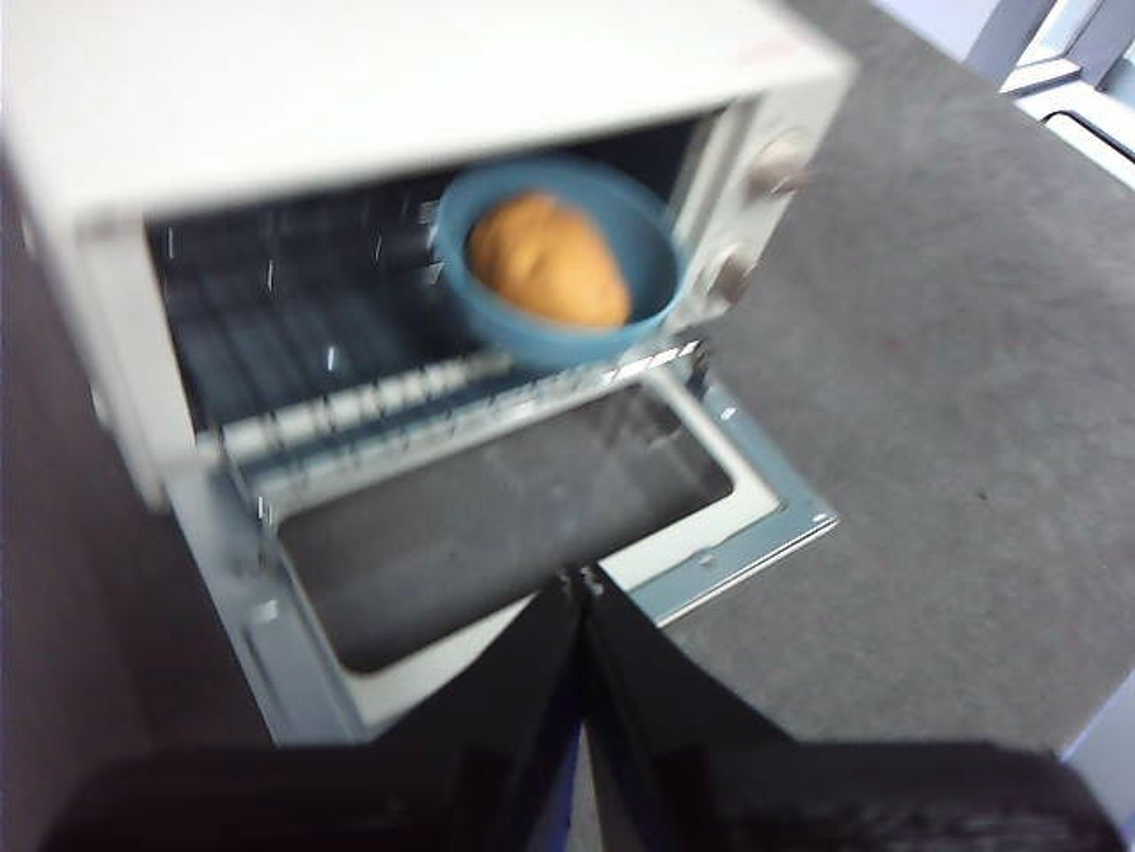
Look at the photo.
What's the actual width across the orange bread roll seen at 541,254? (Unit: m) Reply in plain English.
The real-world width of the orange bread roll seen at 541,254 is close to 0.084m.

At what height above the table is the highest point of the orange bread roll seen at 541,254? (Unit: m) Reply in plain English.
The top of the orange bread roll seen at 541,254 is 0.138m above the table.

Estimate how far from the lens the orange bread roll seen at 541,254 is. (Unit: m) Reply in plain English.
The camera sees the orange bread roll seen at 541,254 at a depth of 0.379m.

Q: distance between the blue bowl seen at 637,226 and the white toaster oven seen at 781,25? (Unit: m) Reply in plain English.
The blue bowl seen at 637,226 and the white toaster oven seen at 781,25 are 0.126m apart.

